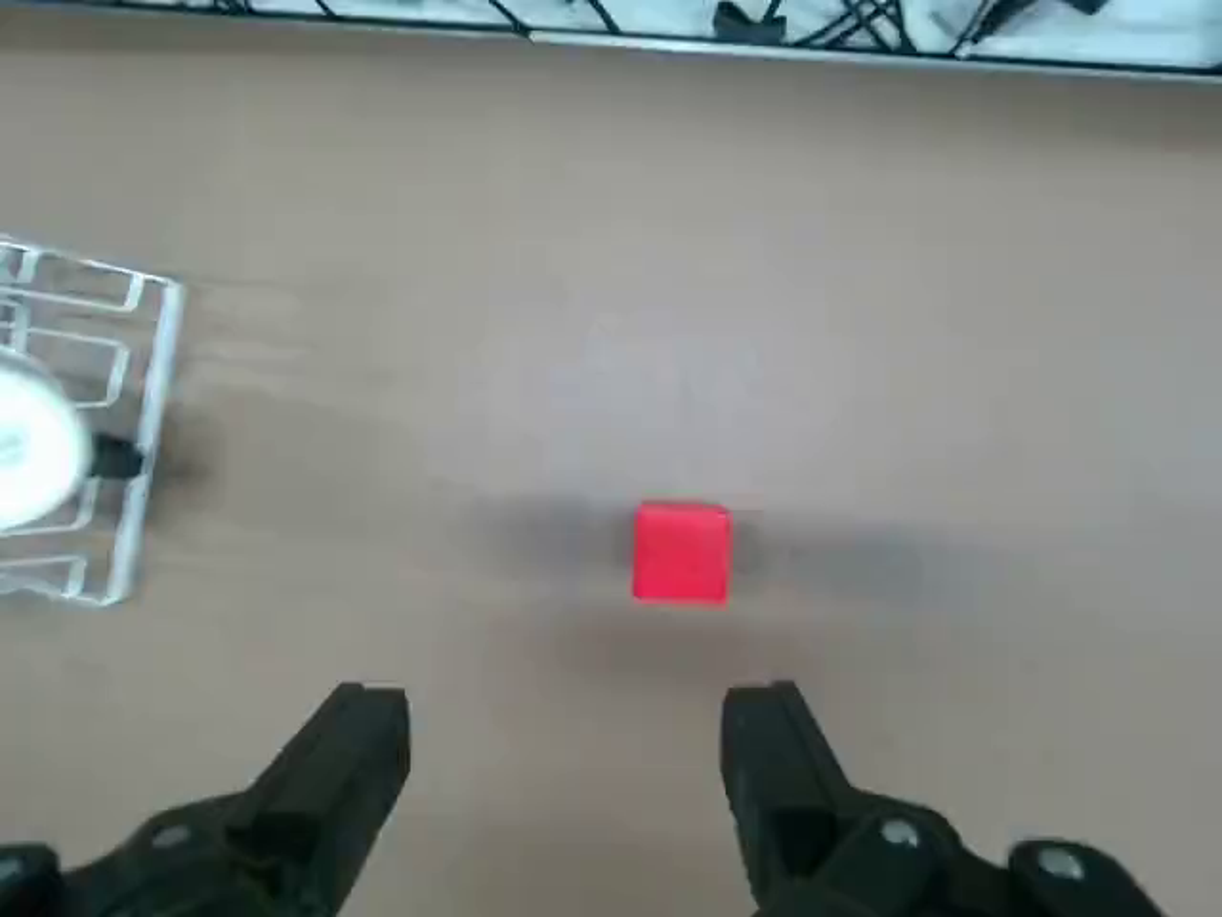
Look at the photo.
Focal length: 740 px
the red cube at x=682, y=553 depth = 38.8cm.
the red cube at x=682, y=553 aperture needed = 5.1cm.
